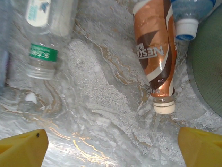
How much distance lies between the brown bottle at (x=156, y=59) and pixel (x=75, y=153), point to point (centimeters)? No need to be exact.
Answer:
Approximately 21 cm
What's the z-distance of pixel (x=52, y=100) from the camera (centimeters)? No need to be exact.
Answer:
Approximately 24 cm
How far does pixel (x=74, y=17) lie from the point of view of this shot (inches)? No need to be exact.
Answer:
Approximately 9 in
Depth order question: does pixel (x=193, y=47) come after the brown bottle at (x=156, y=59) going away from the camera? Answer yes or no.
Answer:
Yes
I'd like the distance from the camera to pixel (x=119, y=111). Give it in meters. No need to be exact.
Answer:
Approximately 0.24 m
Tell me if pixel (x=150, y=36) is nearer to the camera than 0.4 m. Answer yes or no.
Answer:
Yes
